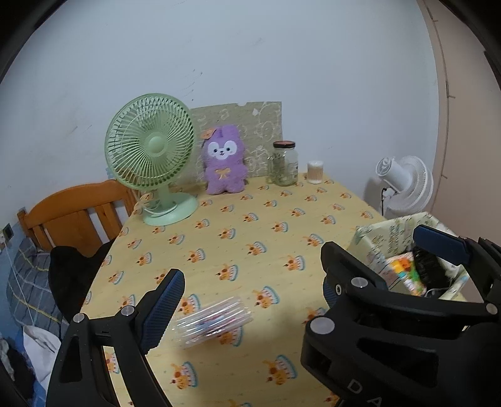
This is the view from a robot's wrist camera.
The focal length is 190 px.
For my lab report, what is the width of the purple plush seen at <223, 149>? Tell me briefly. Something like 125 mm.
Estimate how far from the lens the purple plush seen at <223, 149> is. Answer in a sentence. Its depth is about 559 mm.
